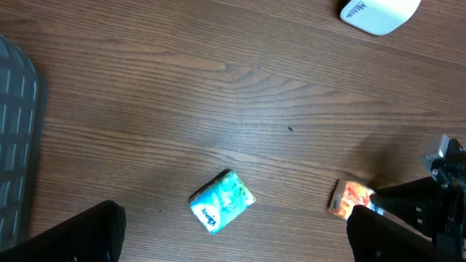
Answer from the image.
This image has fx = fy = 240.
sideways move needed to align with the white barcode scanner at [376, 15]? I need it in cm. 20.8cm right
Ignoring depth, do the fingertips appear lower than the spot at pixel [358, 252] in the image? No
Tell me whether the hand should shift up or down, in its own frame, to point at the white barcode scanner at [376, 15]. Up
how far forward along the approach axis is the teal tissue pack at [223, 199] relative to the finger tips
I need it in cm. 16.8cm
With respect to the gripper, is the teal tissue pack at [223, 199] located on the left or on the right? Left
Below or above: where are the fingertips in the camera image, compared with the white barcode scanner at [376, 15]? Below
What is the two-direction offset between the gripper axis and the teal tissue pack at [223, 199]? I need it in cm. 1.3cm left and 14.4cm down
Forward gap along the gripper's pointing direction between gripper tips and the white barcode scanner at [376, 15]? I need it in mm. 313mm
